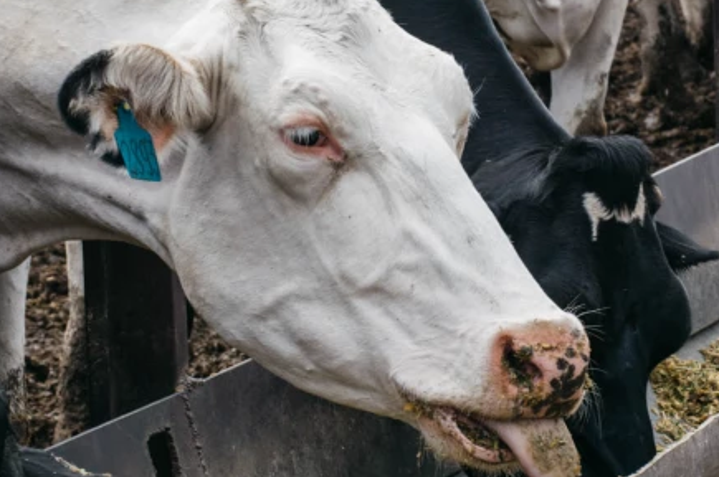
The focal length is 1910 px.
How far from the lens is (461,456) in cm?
311

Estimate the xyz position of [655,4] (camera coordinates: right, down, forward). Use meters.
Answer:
(1.29, -1.02, 8.28)

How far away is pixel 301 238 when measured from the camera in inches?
127

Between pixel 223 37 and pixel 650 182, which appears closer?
pixel 223 37

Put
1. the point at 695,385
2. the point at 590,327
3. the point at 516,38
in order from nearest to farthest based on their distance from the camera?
the point at 590,327 < the point at 695,385 < the point at 516,38

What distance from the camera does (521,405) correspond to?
9.92ft

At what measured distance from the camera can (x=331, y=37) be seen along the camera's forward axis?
3217 mm

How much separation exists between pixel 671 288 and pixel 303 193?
0.98 m

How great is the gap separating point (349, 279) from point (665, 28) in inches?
208

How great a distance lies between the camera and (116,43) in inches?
130

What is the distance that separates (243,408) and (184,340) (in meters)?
0.25

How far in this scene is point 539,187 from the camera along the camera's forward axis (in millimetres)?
3783

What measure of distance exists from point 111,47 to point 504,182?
99 cm

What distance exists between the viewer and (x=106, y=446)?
11.5 feet

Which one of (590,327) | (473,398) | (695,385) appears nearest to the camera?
(473,398)

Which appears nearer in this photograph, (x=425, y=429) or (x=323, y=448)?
(x=425, y=429)

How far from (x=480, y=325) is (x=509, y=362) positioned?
0.08 m

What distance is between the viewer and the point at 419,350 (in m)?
3.12

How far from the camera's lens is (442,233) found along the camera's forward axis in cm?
310

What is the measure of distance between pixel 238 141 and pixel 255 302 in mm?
286

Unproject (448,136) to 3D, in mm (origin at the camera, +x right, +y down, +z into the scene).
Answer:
(153, -176, 3270)

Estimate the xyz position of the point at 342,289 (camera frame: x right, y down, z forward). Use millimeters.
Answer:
(-27, 86, 3205)

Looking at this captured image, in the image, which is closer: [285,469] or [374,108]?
[374,108]
